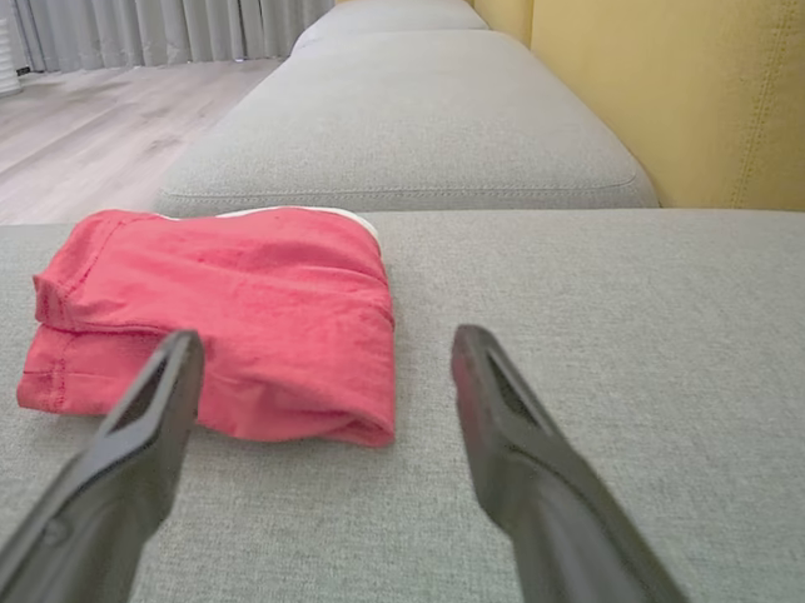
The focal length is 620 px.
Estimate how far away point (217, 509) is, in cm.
23.2
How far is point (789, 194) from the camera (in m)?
0.549
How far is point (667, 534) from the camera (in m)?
0.209
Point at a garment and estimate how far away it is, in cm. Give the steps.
Position in the image: (259, 278)
Edges: (37, 311), (393, 330)
Size in the image = sqrt((393 - 37)^2 + (330 - 311)^2) = 357 px
Actual size: about 15.8 cm
Distance from the camera = focal length * actual size / size in the image = 620 * 15.8 / 357 = 27.4 cm
